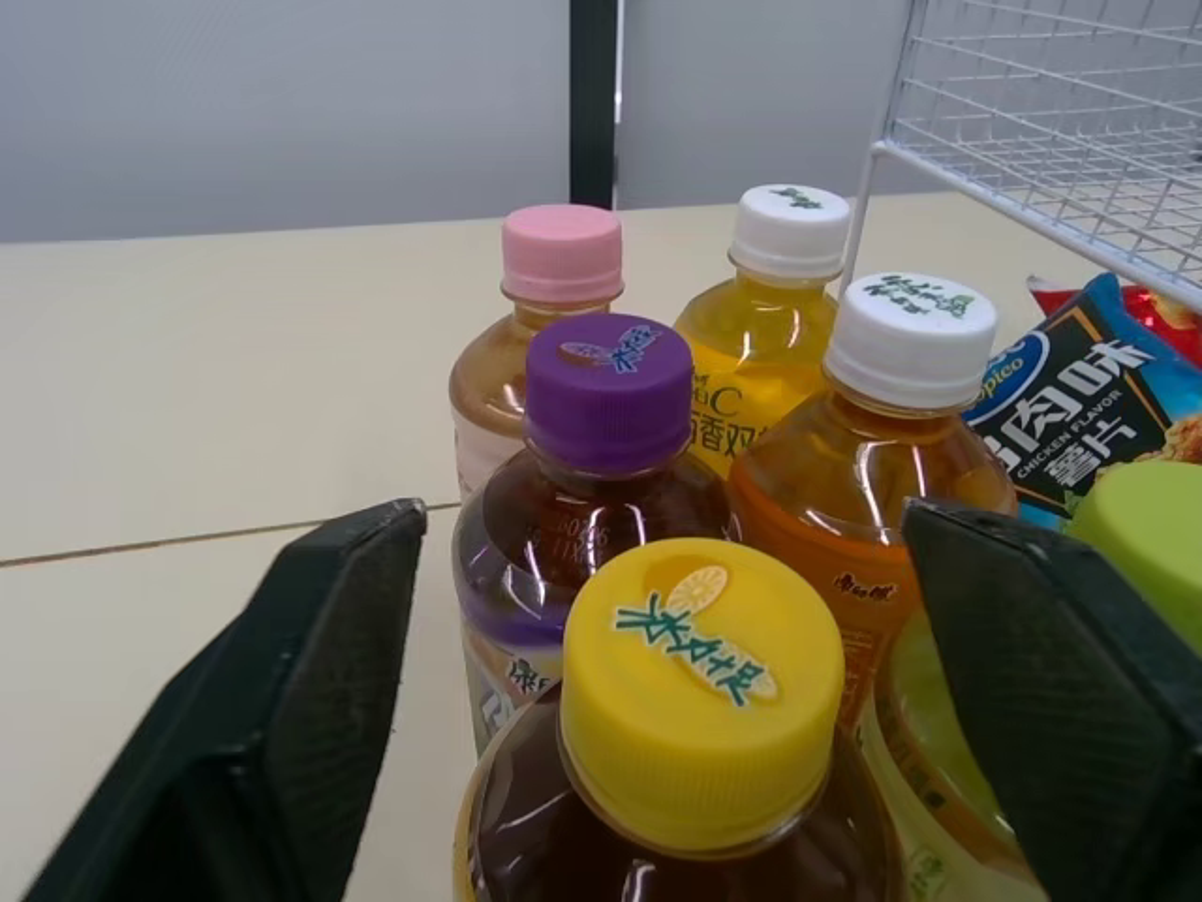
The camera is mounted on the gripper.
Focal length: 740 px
Using the purple cap at pixel (607, 374) as the anchor, say whether the white cap at pixel (911, 342) is right or left of it in the image. Answer in JSON.

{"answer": "right"}

Which way across the photo must the purple-capped bottle at pixel (603, 483) be dragged so that it reaches the white cap at pixel (911, 342)? Answer right or left. Answer in JSON.

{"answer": "right"}

Compared with the yellow-capped bottle at pixel (757, 329), is the purple cap at pixel (607, 374) closer to the camera or farther from it? Answer in JSON.

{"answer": "closer"}

Does the purple cap at pixel (607, 374) stay within the width that fits between gripper fingers opened to 13 mm? Answer in JSON.

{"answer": false}

As the camera sees it, how much left or right, up or down, and forward or back does the yellow-capped bottle at pixel (757, 329) need to travel to get to the white cap at pixel (911, 342)? Use mm. A rough figure will do. Positive means right and down and forward. Answer in JSON.

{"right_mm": 14, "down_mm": 13, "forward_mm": -64}

